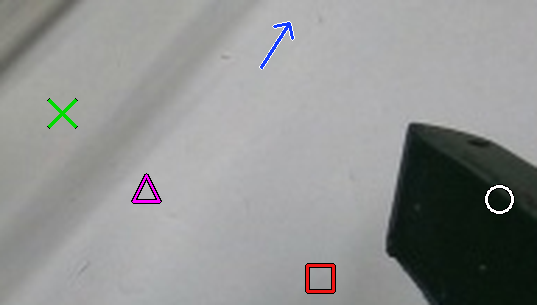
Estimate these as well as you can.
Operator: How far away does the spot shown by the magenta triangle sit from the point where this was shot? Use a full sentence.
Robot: The scene depth at the spot shown by the magenta triangle is 16.3 cm.
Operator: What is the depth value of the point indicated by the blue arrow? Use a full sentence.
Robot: Seen from the camera, the point indicated by the blue arrow lies at a depth of 19.8 cm.
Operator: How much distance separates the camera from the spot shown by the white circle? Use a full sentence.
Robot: Seen from the camera, the spot shown by the white circle lies at a depth of 8.9 cm.
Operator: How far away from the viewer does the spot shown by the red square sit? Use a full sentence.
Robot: In this image, the depth of the spot shown by the red square is roughly 13.9 cm.
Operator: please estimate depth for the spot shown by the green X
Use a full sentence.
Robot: From the lens, the spot shown by the green X is about 18.9 cm away.
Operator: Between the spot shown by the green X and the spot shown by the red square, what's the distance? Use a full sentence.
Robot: The spot shown by the red square lies at a distance from the spot shown by the green X of about 10.1 cm.
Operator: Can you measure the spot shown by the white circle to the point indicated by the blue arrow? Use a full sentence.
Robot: The estimated distance from the point indicated by the blue arrow to the spot shown by the white circle is 12.1 cm.
